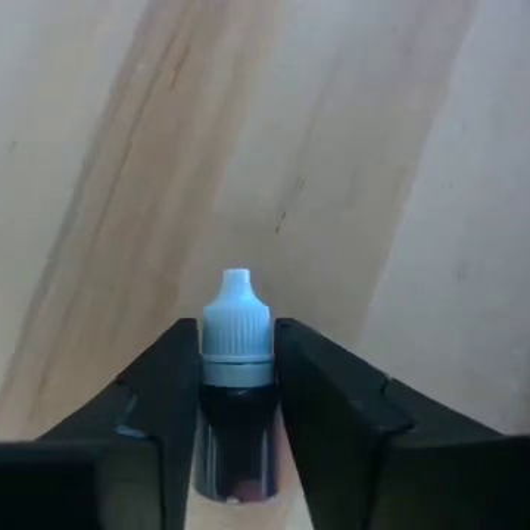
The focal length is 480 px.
Figure out the distance from the fingertips to the pale cap at <234, 367>. Round it. Reply in plain English.
The gap is 2 centimetres.
